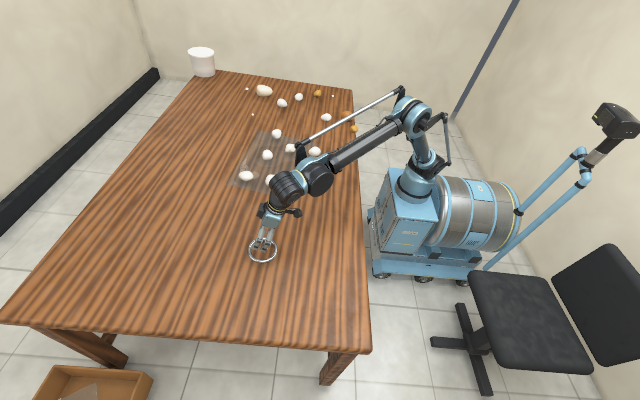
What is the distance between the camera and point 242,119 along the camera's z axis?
1.61m

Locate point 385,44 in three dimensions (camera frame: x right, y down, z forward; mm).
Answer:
(686, -1628, 2885)

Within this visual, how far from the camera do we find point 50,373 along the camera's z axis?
1172mm

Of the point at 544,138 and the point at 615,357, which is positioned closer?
the point at 615,357

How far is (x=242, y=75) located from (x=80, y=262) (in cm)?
154.7

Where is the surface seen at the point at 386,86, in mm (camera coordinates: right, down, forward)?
(774, -1322, 3209)

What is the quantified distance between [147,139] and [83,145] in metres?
1.39

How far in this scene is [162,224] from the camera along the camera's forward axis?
3.490ft

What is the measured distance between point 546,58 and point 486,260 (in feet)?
5.49

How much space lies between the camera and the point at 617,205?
5.163ft

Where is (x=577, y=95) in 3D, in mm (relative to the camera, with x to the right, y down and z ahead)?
(1768, -717, 1892)

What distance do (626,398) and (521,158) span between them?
1.64 m

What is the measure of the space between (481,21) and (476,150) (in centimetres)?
124.7

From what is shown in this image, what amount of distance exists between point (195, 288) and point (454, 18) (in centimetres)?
322.4

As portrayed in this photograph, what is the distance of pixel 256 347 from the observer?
148.3 centimetres

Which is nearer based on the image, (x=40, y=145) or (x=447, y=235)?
(x=447, y=235)

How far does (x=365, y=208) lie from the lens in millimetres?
2274

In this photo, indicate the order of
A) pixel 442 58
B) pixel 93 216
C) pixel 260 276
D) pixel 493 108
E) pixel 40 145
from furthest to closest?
1. pixel 442 58
2. pixel 493 108
3. pixel 40 145
4. pixel 93 216
5. pixel 260 276

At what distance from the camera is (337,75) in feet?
10.30

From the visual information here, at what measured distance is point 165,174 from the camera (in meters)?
1.24

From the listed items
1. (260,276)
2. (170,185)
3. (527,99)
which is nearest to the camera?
(260,276)

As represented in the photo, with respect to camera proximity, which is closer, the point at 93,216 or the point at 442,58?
the point at 93,216

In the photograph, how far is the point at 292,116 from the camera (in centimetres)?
170.1
